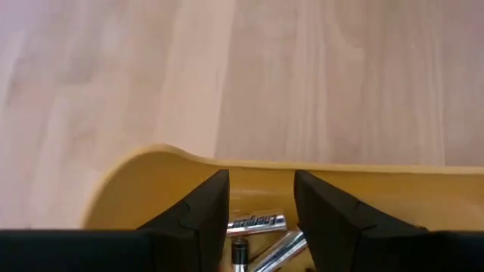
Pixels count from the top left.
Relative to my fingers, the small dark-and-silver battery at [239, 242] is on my left.
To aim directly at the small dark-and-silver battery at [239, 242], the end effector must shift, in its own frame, down.
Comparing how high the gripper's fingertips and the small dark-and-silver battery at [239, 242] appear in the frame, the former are higher.
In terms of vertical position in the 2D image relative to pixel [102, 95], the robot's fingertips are further down.
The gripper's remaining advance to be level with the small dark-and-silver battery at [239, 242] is 2.0 centimetres.
